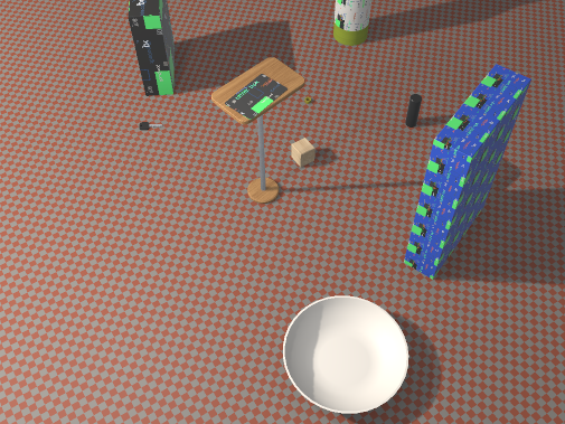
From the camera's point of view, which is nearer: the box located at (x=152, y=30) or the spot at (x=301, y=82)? The spot at (x=301, y=82).
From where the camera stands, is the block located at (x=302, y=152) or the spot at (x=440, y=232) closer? The spot at (x=440, y=232).
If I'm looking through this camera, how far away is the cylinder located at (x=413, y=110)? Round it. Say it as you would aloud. One hundred twenty-nine centimetres.
